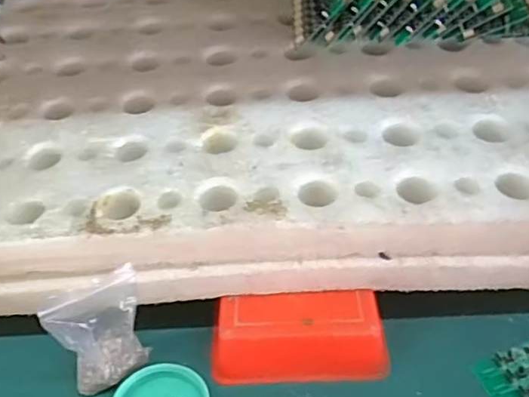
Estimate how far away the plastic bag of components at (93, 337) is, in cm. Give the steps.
Opposite edges: (40, 325), (136, 277)
Actual size ≈ 7.6 cm
Size in the image = √((136 - 40)² + (325 - 277)²) = 107 px
Focal length ≈ 580 px
Distance = focal length · actual size / size in the image = 580 · 7.6 / 107 = 41.2 cm
